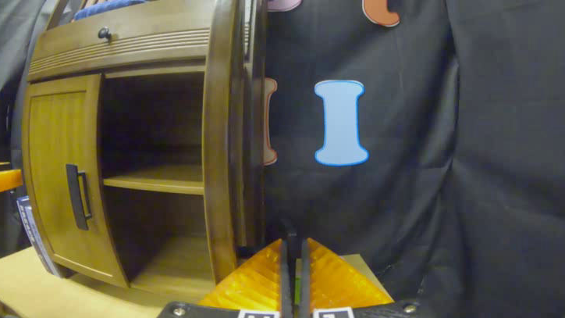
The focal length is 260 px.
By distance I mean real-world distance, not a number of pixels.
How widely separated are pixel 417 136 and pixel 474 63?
43.2 cm

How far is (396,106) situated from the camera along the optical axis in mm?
828

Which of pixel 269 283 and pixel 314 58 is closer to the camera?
pixel 269 283

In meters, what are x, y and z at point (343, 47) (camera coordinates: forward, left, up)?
(0.787, -0.217, 0.447)

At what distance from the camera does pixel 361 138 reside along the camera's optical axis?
0.840 meters

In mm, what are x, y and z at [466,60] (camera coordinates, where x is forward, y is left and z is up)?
(745, -754, 439)

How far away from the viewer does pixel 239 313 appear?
0.227ft

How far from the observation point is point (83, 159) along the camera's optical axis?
367 millimetres

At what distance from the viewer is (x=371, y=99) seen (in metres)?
0.820

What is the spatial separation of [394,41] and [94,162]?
1.031 metres

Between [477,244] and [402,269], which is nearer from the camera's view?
[477,244]

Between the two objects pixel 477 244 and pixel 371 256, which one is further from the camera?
pixel 371 256

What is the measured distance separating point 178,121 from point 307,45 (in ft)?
1.698

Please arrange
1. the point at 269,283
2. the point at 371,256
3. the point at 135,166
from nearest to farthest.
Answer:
the point at 269,283, the point at 135,166, the point at 371,256

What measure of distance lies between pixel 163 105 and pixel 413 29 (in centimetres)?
99.7

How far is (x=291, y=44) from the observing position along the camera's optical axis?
77.1 cm

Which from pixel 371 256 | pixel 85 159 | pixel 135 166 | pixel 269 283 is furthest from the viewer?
pixel 371 256

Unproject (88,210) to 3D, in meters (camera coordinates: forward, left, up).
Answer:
(0.379, 0.385, -0.127)

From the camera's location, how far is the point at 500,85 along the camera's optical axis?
60.2cm

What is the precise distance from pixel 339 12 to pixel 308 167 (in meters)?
0.662

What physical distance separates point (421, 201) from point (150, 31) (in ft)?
3.558

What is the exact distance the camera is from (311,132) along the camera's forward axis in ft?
2.707

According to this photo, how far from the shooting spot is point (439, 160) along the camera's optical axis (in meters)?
0.881
